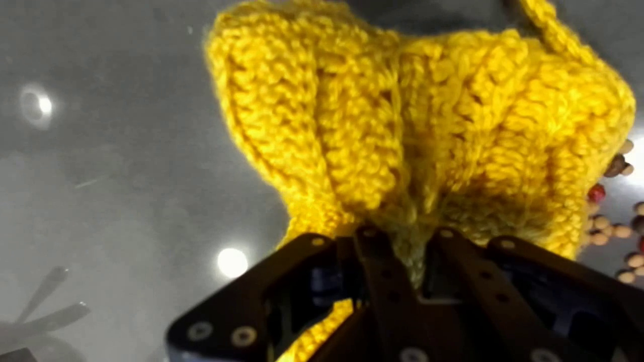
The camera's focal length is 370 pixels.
(1) Guess how far the yellow knitted cloth located at (352, 110) is from the lens.
Solution: 12.8cm.
(2) Of pixel (545, 97) and pixel (196, 341), is the latter farther from the camera? (yes/no)
Solution: No.
(3) Guess how far pixel (119, 99) is from the lens.
Solution: 21.0cm.
(4) What's the length of the vector from pixel (132, 328) to the yellow knitted cloth located at (352, 110)?
Solution: 23.9cm.
(5) Order pixel (361, 14) and pixel (132, 328) by distance to the camera: which is closest?
Solution: Pixel (361, 14).
(6) How far apart are pixel (83, 234) and pixel (545, 97) in real space, point to point?
Solution: 27.7cm.
(7) Now determine: pixel (83, 234) or pixel (426, 159), which is farther from the camera?
Solution: Pixel (83, 234).
